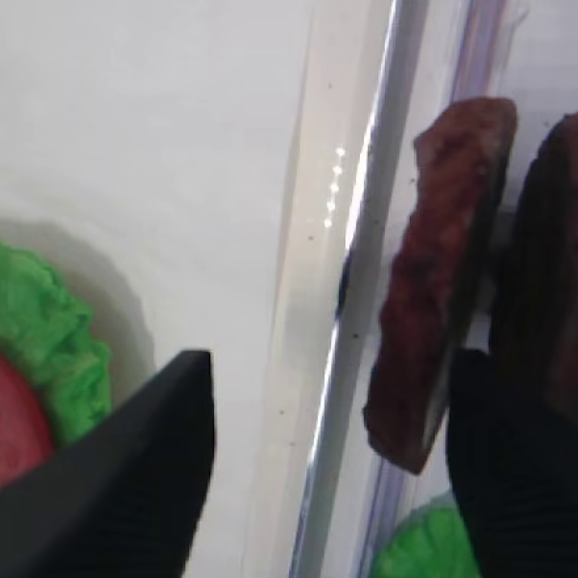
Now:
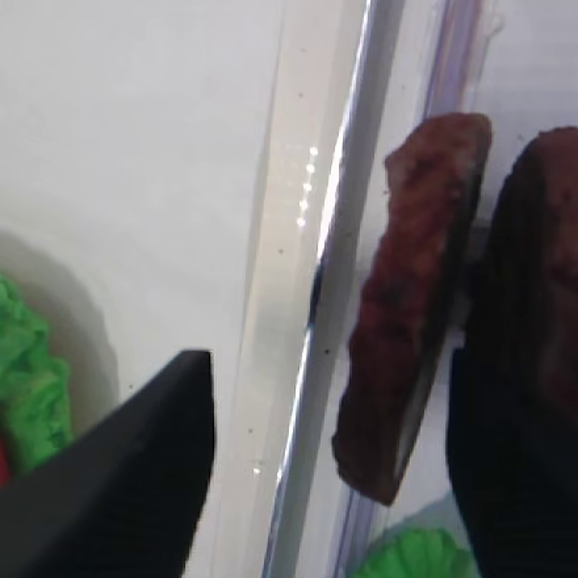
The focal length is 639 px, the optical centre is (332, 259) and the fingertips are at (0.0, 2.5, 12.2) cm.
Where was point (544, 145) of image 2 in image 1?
[569, 126]
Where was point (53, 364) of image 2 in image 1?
[94, 347]
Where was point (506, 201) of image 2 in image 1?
[531, 185]
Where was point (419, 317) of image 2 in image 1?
[447, 289]
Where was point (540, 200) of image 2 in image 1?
[565, 179]
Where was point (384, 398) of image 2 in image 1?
[413, 369]
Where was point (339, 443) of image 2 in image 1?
[370, 412]
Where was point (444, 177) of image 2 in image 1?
[471, 156]
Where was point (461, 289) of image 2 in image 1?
[487, 273]
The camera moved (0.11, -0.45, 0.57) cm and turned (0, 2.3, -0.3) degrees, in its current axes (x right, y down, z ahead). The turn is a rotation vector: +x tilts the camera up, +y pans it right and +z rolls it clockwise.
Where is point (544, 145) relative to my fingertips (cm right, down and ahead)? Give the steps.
Same point in image 1: (569, 126)
Lens distortion: small
Corrected for the turn = (569, 126) rotated by (0, -2.3, 0.3) degrees = (541, 129)
Shift in y = 129 − 145 = -16 px
Pixels from centre = 129 − 259 = -130 px
Depth = (focal length × move down − pixels from centre × move ahead) ÷ shift = (639 × (-0.45) − (-130) × 0.57) ÷ (-16) = (-287.55 − (-74.1)) ÷ (-16) = -213.45 ÷ (-16) = 13.3 cm
Right of the camera = (x − centre x) × depth ÷ focal length = (544 − 332) × 13.3 ÷ 639 = 4.4 cm
Down from the camera = (y − centre y) × depth ÷ focal length = (145 − 259) × 13.3 ÷ 639 = -2.4 cm
Offset = (right, down, depth) − fingertips = (4.4, -2.4, 13.3) − (0.0, 2.5, 12.2) = (4.4, -4.9, 1.1) cm
Between the fingers? no
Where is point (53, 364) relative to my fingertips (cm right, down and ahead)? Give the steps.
Same point in image 1: (94, 347)
Lens distortion: small
Corrected for the turn = (94, 347) rotated by (0, -2.3, 0.3) degrees = (64, 347)
Shift in y = 347 − 364 = -17 px
Pixels from centre = 347 − 259 = 88 px
Depth = (focal length × move down − pixels from centre × move ahead) ÷ shift = (639 × (-0.45) − 88 × 0.57) ÷ (-17) = (-287.55 − 50.16) ÷ (-17) = -337.71 ÷ (-17) = 19.9 cm
Right of the camera = (x − centre x) × depth ÷ focal length = (53 − 332) × 19.9 ÷ 639 = -8.7 cm
Down from the camera = (y − centre y) × depth ÷ focal length = (364 − 259) × 19.9 ÷ 639 = 3.3 cm
Offset = (right, down, depth) − fingertips = (-8.7, 3.3, 19.9) − (0.0, 2.5, 12.2) = (-8.7, 0.8, 7.7) cm
Between the fingers? no
